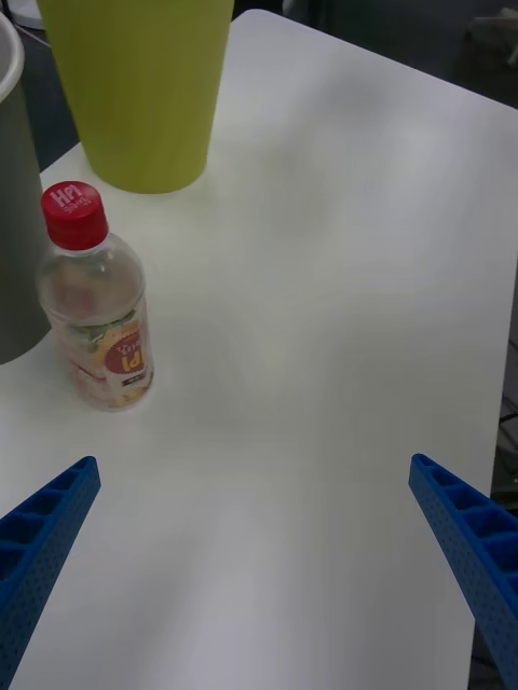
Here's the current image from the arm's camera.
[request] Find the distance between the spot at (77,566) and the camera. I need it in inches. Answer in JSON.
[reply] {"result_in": 12.3}
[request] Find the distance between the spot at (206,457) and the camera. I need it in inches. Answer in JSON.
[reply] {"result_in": 14.6}
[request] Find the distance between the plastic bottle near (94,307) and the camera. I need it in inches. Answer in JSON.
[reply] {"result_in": 10.0}
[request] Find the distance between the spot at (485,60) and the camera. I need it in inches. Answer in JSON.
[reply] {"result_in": 100.3}
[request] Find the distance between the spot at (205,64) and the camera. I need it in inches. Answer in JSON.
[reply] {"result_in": 16.6}
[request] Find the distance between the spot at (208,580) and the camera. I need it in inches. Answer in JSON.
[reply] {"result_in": 12.6}
